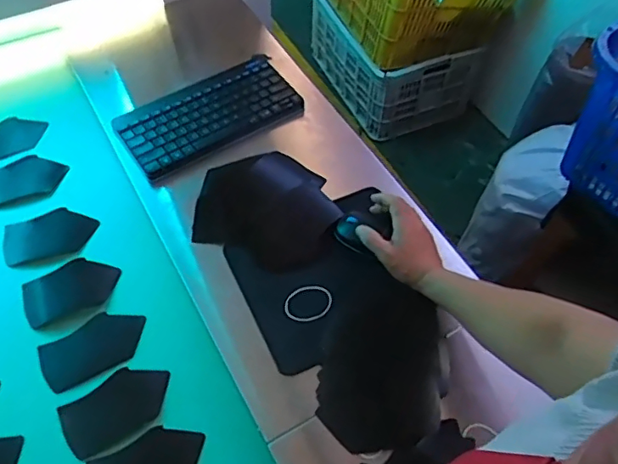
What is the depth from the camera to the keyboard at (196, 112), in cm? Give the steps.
Edges: (131, 154), (288, 82)
Real span parallel to the image plane: about 27.4 cm
Span in pixels = sqrt((288 - 131)^2 + (154 - 82)^2) = 173 px
Focal length: about 540 px
Distance from the camera = focal length * real span / span in pixels = 540 * 27.4 / 173 = 85.5 cm
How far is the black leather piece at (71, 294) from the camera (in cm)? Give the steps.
Edges: (23, 307), (119, 269)
Real span parallel to the image plane: about 13.9 cm
Span in pixels = sqrt((119 - 23)^2 + (307 - 269)^2) = 103 px
Distance from the camera = focal length * real span / span in pixels = 540 * 13.9 / 103 = 72.9 cm
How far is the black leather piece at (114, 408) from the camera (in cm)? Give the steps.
Edges: (66, 440), (170, 374)
Real span parallel to the image plane: about 14.7 cm
Span in pixels = sqrt((170 - 66)^2 + (440 - 374)^2) = 123 px
Distance from the camera = focal length * real span / span in pixels = 540 * 14.7 / 123 = 64.5 cm
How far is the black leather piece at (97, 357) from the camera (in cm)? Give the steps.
Edges: (42, 373), (145, 321)
Real span parallel to the image plane: about 14.8 cm
Span in pixels = sqrt((145 - 42)^2 + (373 - 321)^2) = 115 px
Distance from the camera = focal length * real span / span in pixels = 540 * 14.8 / 115 = 69.5 cm
